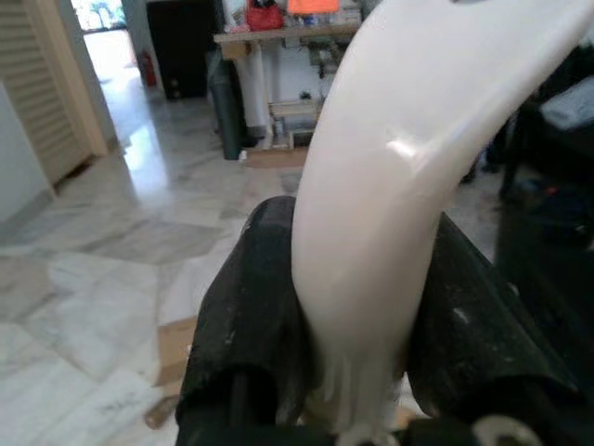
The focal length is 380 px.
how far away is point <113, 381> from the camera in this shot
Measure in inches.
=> 39.6 in
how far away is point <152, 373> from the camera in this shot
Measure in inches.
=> 40.1 in
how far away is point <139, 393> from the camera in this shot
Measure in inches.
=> 38.2 in
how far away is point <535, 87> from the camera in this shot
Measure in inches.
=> 2.8 in
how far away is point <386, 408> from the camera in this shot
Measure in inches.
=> 2.8 in
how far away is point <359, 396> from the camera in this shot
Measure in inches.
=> 2.6 in
